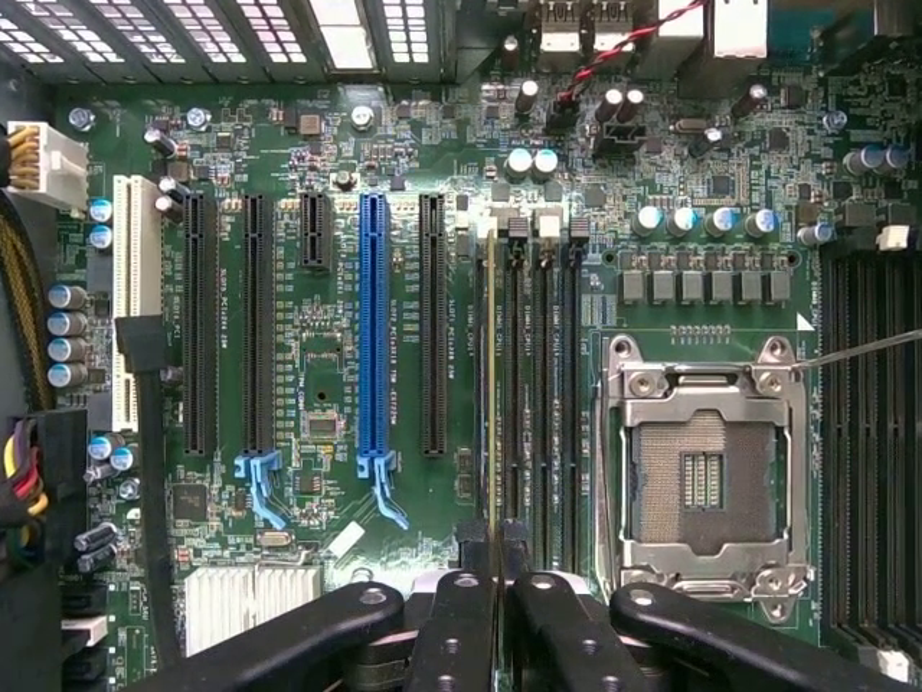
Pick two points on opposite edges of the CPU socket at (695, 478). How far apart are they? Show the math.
Real size ≈ 7.7 cm
Edges: (595, 478), (807, 478)
Size in pixels = 807 − 595 = 212 px
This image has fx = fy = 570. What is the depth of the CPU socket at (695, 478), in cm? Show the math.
Depth = focal length × real size ÷ size in pixels = 570 × 7.7 ÷ 212 = 20.7 cm
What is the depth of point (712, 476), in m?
0.20
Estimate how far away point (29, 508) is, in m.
0.15
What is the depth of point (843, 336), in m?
0.20
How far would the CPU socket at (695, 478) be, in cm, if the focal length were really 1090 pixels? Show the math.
Depth = focal length × real size ÷ size in pixels = 1090 × 7.7 ÷ 212 = 39.6 cm
